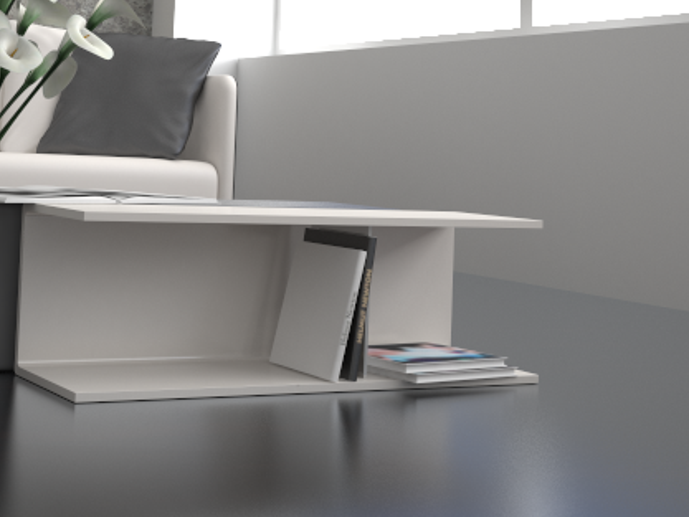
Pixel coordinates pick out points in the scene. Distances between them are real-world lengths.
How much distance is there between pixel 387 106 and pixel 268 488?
13.7 feet

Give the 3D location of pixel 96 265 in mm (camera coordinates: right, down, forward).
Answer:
(-464, 14, 2725)

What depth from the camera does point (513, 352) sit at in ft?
11.1

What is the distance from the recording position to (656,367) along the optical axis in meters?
3.28

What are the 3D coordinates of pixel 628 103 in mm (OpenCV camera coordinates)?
(905, -502, 4760)

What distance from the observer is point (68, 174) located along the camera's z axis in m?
4.31

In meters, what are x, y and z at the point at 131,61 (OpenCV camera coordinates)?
(-0.70, -0.64, 4.74)

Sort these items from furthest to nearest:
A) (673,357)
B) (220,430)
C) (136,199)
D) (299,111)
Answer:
1. (299,111)
2. (673,357)
3. (136,199)
4. (220,430)

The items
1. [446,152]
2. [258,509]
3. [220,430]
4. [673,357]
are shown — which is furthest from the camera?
[446,152]

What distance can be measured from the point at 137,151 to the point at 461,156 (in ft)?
4.80

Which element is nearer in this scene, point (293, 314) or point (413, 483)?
point (413, 483)

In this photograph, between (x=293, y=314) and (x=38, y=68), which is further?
(x=293, y=314)

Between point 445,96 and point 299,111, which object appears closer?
point 445,96

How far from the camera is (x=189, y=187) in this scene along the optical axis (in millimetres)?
4535

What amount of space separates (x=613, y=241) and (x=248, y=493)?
3.13 meters

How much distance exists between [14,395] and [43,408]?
12 centimetres

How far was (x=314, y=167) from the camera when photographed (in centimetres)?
653

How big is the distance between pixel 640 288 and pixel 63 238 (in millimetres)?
2510

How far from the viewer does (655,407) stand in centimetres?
275

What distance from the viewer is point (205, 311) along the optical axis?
2858 millimetres

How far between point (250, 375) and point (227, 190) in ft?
6.41

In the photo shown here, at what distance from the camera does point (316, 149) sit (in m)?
6.52

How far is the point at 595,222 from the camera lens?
4911mm
